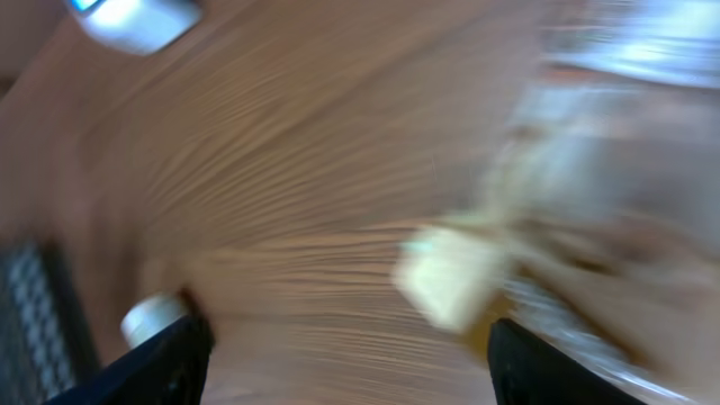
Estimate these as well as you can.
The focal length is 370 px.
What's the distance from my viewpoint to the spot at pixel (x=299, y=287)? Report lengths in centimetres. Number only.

34.0

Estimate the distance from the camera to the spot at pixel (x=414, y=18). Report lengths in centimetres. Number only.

24.3

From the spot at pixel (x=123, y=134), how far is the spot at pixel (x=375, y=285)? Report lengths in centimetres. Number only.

41.5

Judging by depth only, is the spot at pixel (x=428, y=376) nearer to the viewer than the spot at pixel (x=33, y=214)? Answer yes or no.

Yes.

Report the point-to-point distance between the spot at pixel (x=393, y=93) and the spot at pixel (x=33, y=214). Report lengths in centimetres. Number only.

86.3

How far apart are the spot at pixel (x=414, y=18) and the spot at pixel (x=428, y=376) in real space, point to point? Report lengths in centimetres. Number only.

25.8

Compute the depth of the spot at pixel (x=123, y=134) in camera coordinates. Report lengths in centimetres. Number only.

48.8

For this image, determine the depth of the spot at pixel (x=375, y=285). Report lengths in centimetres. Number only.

29.1

